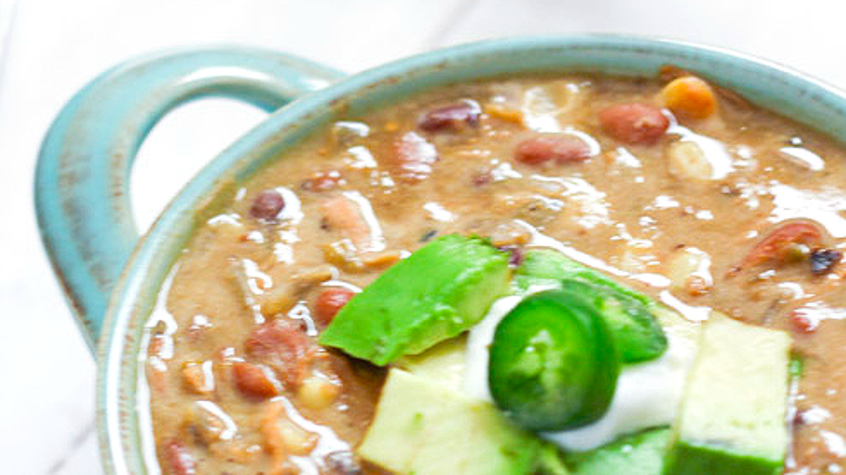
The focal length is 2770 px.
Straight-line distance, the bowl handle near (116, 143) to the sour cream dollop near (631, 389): 97 mm.
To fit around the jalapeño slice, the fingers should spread 19 mm.
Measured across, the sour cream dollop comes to 30 mm.
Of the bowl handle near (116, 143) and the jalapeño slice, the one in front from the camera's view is the jalapeño slice.
